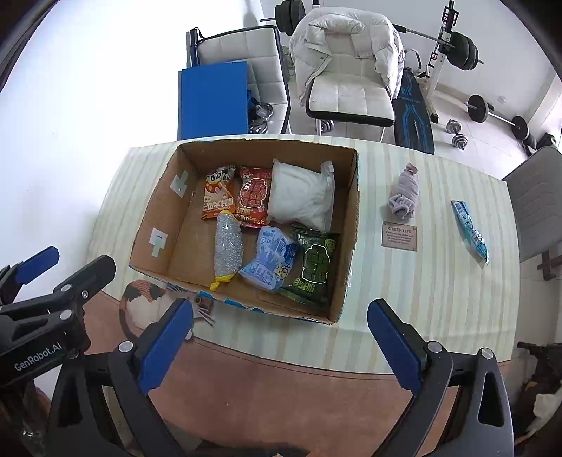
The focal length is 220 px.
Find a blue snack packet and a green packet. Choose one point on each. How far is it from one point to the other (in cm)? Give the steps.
Blue snack packet: at (270, 267), depth ~ 32.0 cm
Green packet: at (307, 283), depth ~ 29.3 cm
Difference in the image plane ~ 5.6 cm
Depth difference = 32.0 - 29.3 = 2.7 cm
Straight-line distance = sqrt(difference in the image plane**2 + depth difference**2) = sqrt(5.6**2 + 2.7**2) = 6.2 cm
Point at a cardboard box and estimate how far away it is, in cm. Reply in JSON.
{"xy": [174, 243], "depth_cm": 39.9}
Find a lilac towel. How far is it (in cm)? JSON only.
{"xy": [403, 200], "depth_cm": 33.3}
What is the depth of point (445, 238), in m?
0.326
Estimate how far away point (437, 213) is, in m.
0.343
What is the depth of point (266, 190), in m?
0.372
